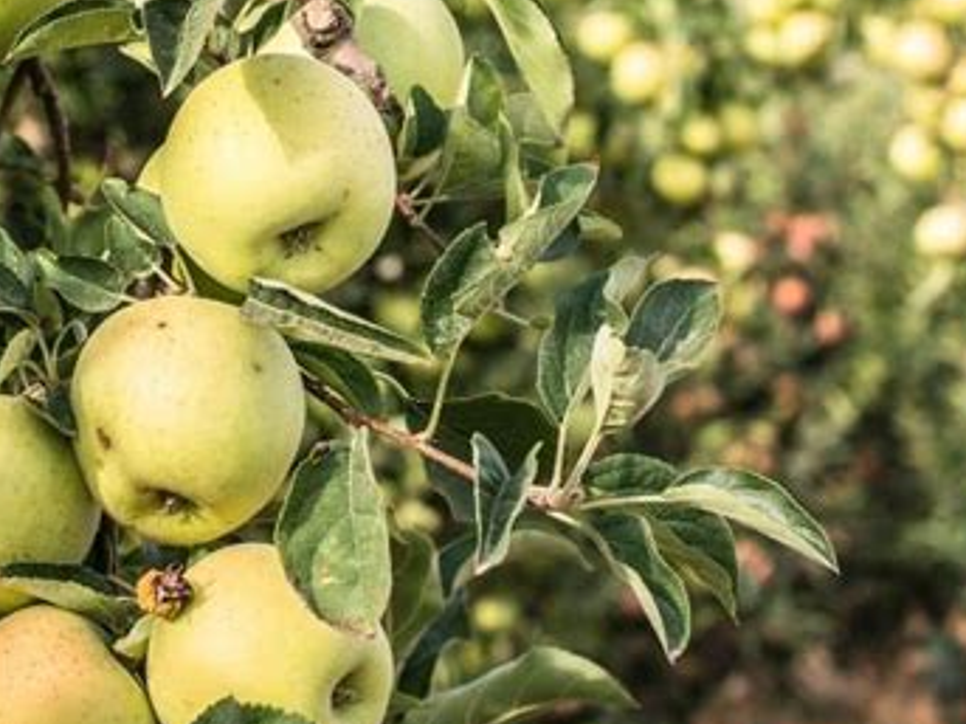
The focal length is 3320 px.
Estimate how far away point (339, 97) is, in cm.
91.8
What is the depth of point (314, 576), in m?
0.89
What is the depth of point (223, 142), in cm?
91.1
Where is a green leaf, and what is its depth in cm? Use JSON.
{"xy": [499, 705], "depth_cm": 113.7}
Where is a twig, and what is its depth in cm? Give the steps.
Location: (423, 446)
Endpoints: (305, 387), (564, 508)
Span in pixels = sqrt((564 - 305)^2 + (508 - 387)^2) = 286 px
Actual span ≈ 8.1 cm
Depth = focal length * actual span / span in pixels = 3320 * 8.1 / 286 = 94.0 cm
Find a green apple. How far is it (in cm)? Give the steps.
Location: (266, 652)
Endpoints: (156, 621), (390, 694)
Span in pixels = sqrt((390 - 156)^2 + (694 - 621)^2) = 245 px
Actual span ≈ 6.7 cm
Depth = focal length * actual span / span in pixels = 3320 * 6.7 / 245 = 90.8 cm
